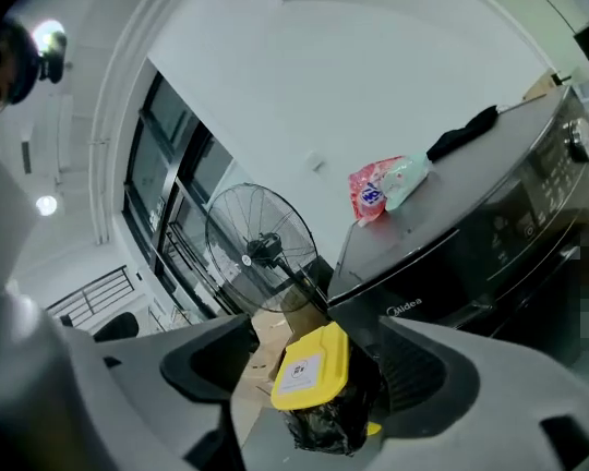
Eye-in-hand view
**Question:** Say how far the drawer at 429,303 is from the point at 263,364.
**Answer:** around 118 cm

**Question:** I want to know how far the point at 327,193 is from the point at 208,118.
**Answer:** around 117 cm

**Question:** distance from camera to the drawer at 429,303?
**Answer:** around 15 cm

